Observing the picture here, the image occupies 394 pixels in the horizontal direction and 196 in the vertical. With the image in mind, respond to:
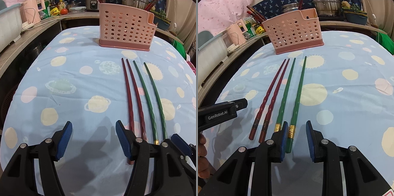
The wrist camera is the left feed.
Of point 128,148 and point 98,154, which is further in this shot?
point 98,154

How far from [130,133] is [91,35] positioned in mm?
374

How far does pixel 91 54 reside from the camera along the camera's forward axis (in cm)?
23.2

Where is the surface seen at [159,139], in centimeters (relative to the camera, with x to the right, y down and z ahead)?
(10.9, 7.2, 12.5)

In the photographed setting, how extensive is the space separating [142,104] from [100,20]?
0.779 feet

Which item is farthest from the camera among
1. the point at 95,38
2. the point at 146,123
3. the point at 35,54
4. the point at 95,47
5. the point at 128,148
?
the point at 35,54

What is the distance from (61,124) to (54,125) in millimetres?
12

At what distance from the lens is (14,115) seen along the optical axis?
13.6cm

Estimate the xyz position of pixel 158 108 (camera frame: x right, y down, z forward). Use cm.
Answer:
(12.0, 2.1, 15.6)

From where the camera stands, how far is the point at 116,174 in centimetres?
9.9

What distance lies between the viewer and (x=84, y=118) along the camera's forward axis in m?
0.145

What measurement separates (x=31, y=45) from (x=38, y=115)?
1.670ft

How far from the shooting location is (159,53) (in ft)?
0.871

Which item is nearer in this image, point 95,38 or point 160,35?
point 95,38

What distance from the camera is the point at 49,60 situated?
0.224 meters

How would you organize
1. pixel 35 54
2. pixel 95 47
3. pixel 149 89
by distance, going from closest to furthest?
1. pixel 149 89
2. pixel 95 47
3. pixel 35 54

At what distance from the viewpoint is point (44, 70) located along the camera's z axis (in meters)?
0.201

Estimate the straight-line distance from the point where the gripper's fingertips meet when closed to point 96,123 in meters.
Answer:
0.013

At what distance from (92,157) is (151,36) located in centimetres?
35.8

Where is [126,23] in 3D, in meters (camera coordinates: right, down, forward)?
(0.083, -0.207, 0.189)

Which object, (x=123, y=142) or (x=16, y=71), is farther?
(x=16, y=71)

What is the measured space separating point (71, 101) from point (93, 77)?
0.228 feet

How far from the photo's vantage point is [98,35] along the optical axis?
0.310 metres

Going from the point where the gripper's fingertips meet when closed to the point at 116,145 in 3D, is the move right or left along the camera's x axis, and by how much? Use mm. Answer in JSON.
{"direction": "right", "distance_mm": 35}

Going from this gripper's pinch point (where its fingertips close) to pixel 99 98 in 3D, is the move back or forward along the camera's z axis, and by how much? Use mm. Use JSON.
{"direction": "forward", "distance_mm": 33}

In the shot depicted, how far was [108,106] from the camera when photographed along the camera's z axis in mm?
157

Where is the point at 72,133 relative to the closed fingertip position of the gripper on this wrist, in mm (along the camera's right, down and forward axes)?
(-32, 20, 1)
